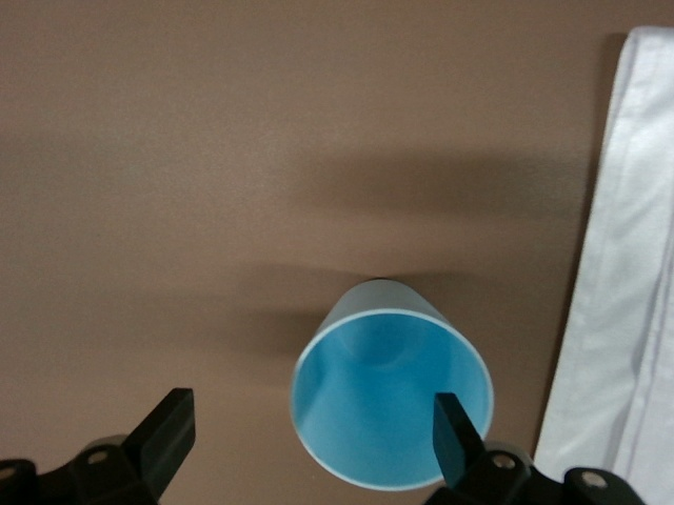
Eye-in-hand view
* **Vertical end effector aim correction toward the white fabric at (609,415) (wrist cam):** down
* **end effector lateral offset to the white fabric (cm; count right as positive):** +16.7
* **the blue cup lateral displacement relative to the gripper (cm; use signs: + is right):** +2.9
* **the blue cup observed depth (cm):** 23.8
